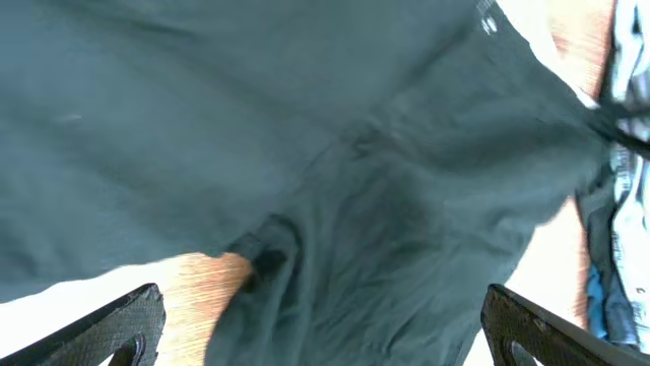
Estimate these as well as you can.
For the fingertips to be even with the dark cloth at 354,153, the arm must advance 171mm.
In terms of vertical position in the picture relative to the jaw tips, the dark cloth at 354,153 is further up.
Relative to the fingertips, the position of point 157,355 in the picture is lower.
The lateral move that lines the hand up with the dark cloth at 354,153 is 23mm to the right.
